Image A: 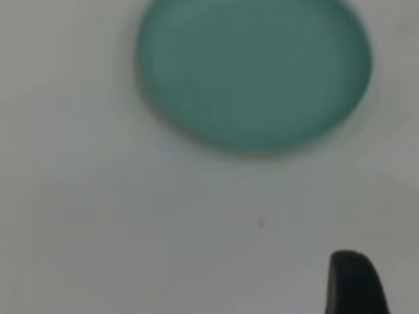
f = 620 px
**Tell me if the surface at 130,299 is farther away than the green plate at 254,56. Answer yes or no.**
no

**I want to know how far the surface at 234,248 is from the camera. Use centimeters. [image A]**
45.4

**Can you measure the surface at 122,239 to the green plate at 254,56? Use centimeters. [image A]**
19.5

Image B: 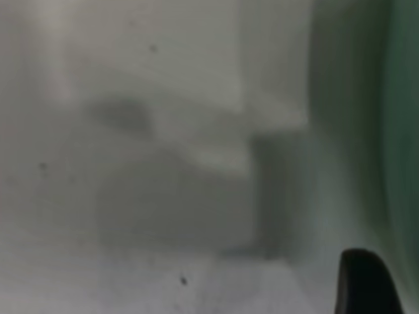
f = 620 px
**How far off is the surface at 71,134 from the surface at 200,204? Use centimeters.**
3.2

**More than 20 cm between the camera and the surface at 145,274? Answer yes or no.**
no

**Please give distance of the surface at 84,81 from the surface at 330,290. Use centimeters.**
8.2

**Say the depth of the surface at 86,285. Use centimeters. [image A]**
43.7

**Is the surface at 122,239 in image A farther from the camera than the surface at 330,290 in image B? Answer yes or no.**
yes

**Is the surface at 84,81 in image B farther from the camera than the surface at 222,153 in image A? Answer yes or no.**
no

